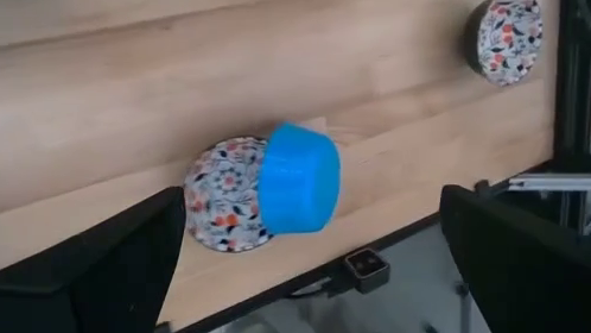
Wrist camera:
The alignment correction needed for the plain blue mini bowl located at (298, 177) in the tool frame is 4mm right and 98mm down.
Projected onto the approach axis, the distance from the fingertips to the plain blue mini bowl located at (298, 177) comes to 222mm.
